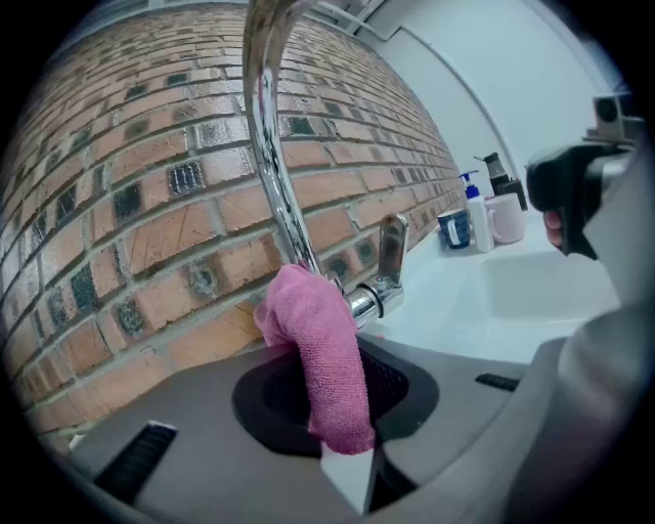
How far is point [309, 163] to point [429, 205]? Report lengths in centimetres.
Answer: About 40.5 cm.
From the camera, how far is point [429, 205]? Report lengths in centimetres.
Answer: About 42.4 cm.
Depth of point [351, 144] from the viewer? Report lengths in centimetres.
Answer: About 27.1 cm.
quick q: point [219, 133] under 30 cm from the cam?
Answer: Yes.
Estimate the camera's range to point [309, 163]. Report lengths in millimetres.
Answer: About 217 mm.
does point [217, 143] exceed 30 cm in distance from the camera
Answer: No.
